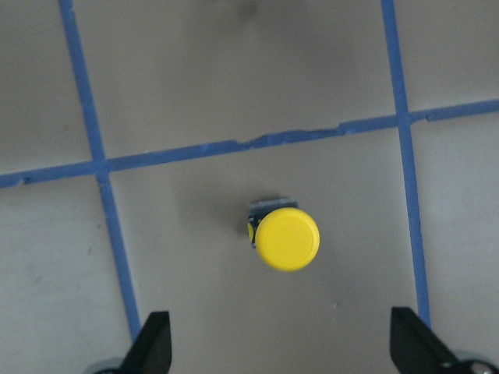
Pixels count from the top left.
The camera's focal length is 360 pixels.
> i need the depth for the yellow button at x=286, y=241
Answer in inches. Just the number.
8.4
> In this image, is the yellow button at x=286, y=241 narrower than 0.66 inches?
no
